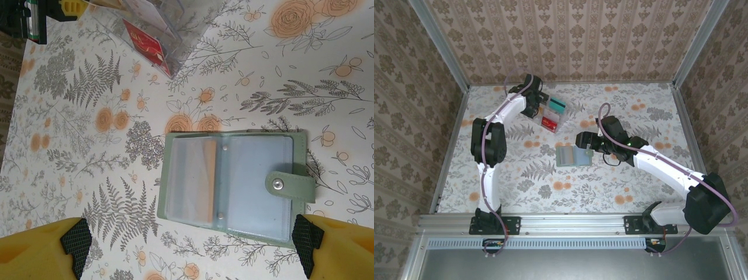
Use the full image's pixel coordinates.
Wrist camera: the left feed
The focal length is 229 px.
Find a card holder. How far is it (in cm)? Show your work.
Position in the image: (251, 186)
Endpoints: (233, 233), (244, 131)
Size in the image = sqrt((244 - 233)**2 + (233 - 131)**2) = 103 px
Physical size ~ 10.3 cm
Distance = focal length * physical size / size in the image = 229 * 10.3 / 103 = 22.9 cm
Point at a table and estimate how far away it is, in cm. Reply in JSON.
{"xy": [87, 175], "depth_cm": 36.7}
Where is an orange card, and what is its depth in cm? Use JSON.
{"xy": [206, 180], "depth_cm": 24.0}
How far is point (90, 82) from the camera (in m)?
0.400
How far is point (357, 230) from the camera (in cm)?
7.4
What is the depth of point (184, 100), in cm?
28.7
